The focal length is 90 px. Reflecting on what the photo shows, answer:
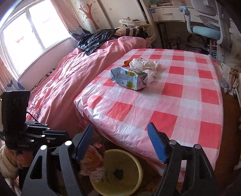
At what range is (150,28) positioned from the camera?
81.2 cm

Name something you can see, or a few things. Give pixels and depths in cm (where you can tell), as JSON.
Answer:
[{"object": "pink bed", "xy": [67, 78], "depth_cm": 45.1}, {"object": "crushed carton", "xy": [129, 78], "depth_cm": 27.1}, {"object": "yellow bin", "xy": [135, 167]}]

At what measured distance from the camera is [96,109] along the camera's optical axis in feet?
0.899

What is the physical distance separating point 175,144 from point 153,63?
0.994 ft

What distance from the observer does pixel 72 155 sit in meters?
0.062

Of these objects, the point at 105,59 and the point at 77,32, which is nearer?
the point at 105,59

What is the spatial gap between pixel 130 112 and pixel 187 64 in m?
0.299

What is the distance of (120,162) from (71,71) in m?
0.660

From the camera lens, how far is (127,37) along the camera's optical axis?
633 mm

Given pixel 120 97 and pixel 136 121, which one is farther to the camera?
pixel 120 97

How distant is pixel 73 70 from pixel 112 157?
573mm

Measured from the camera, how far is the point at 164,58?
347 mm

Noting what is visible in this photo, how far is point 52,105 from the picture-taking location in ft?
1.124

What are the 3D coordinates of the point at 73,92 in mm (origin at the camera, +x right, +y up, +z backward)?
(-214, 40, -388)

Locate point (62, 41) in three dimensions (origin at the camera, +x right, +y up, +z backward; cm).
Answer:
(-102.4, 105.2, -114.7)

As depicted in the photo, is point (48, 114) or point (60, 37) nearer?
point (48, 114)

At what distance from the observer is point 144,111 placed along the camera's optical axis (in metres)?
0.212

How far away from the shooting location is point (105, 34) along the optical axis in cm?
74.4
